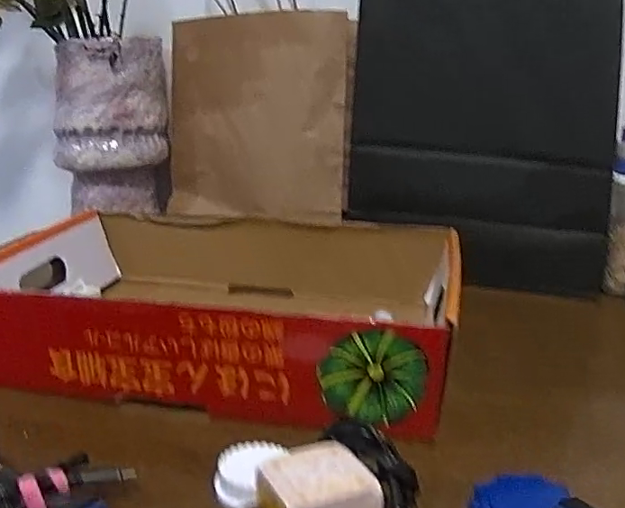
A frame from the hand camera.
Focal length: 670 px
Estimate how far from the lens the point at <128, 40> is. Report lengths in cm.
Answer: 67.2
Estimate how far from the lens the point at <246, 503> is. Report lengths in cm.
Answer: 28.7
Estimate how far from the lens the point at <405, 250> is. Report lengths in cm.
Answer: 55.7
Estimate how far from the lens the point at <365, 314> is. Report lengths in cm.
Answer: 55.0
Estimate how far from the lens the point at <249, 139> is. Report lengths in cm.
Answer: 71.0
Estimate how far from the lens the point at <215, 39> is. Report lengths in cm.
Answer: 71.4
